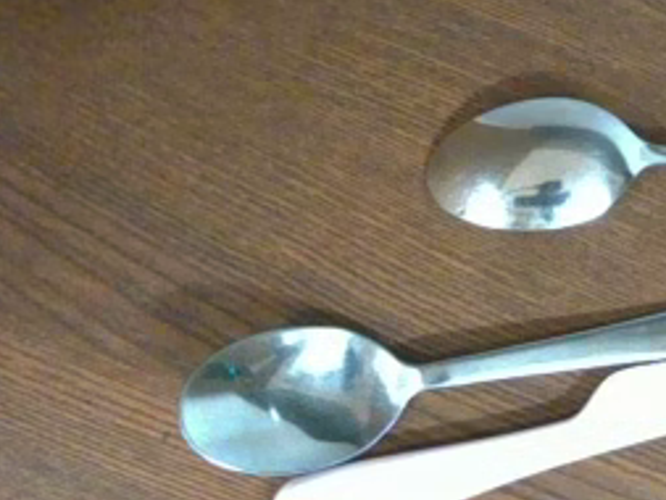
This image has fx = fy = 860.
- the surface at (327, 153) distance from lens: 27.8 cm
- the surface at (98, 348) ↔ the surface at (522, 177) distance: 13.9 cm
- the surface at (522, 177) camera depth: 26.3 cm
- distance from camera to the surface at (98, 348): 27.2 cm
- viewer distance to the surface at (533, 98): 27.5 cm
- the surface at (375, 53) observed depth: 28.3 cm
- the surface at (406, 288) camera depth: 26.7 cm
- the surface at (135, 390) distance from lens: 26.8 cm
